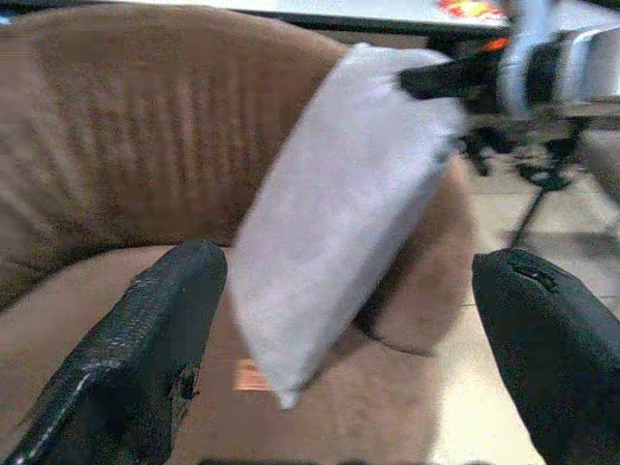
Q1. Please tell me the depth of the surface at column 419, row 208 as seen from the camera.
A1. Around 16.0 inches.

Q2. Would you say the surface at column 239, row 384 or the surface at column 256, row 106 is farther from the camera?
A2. The surface at column 256, row 106.

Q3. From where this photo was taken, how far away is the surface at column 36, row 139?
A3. Around 22.7 inches.

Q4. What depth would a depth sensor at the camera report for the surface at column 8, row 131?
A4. Around 21.8 inches.

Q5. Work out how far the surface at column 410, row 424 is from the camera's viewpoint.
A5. Around 20.7 inches.

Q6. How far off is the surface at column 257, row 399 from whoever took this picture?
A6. Around 19.8 inches.

